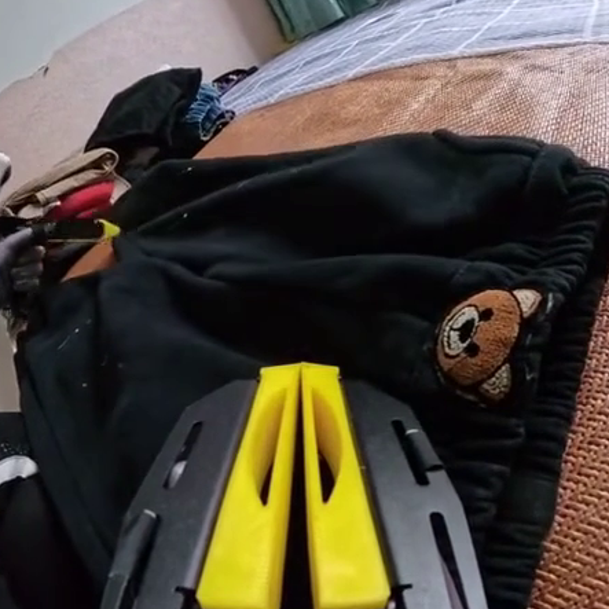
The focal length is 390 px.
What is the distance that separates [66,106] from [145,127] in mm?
950

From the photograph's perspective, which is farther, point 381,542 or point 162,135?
point 162,135

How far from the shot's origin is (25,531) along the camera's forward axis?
0.24m

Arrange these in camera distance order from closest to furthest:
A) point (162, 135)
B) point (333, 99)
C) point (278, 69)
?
point (333, 99) → point (162, 135) → point (278, 69)

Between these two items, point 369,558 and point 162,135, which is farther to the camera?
point 162,135

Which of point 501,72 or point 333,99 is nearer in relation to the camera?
point 501,72

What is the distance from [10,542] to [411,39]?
1.00 metres

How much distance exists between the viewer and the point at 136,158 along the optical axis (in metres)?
0.77

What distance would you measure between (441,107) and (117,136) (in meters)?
0.67

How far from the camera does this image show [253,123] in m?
0.74

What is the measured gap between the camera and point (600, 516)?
0.296ft

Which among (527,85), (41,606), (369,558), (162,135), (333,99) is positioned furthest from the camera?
(162,135)

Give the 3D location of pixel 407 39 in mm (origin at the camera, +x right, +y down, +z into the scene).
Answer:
(208, -572, 712)

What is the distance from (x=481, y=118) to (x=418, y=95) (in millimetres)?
143

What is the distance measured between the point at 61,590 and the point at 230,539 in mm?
335

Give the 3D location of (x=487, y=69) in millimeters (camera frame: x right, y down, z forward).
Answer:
(221, -304, 411)

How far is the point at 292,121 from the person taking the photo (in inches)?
23.91

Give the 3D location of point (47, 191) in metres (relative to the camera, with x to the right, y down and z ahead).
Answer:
(-0.477, -0.229, 0.628)

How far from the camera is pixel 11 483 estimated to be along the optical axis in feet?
0.87

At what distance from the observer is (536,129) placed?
10.79 inches

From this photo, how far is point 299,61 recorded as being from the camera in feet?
3.87

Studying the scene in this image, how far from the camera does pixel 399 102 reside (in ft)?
1.48

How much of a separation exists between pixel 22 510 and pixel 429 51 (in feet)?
2.70
